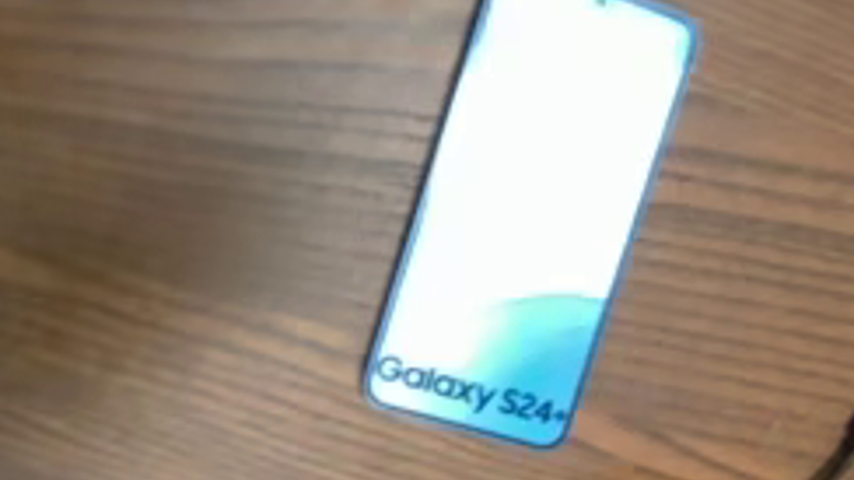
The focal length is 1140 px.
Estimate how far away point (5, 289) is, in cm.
36.6
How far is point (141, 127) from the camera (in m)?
0.367
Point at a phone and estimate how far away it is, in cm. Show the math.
Location: (586, 50)
Endpoints: (428, 173), (628, 239)
Size in pixels = sqrt((628 - 428)^2 + (239 - 173)^2) = 211 px
Real size ≈ 7.4 cm
Depth = focal length * real size / size in pixels = 1140 * 7.4 / 211 = 40.0 cm
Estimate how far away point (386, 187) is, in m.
0.385
